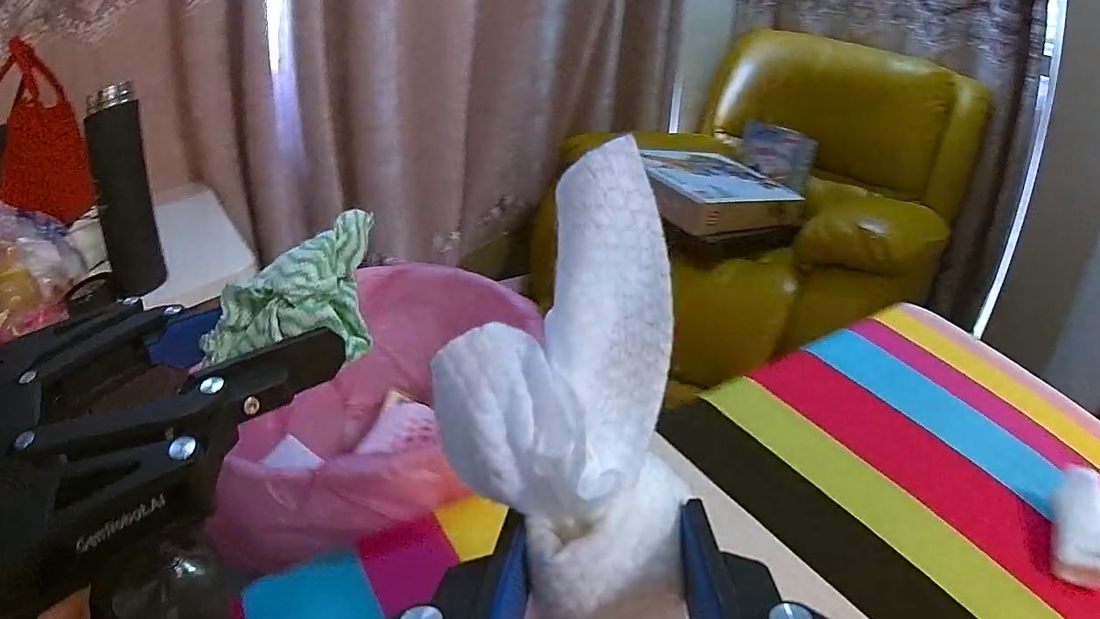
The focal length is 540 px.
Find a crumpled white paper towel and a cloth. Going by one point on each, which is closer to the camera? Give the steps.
Crumpled white paper towel: pixel (585, 390), depth ≈ 11.5 cm
Cloth: pixel (294, 296), depth ≈ 14.8 cm
Comparison: 11.5 < 14.8
Answer: crumpled white paper towel
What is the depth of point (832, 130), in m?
1.277
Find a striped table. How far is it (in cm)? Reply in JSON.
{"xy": [914, 512], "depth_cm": 26.1}
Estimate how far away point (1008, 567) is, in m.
0.223
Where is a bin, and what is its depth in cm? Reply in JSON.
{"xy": [433, 308], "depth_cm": 40.8}
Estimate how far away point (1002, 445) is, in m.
0.306
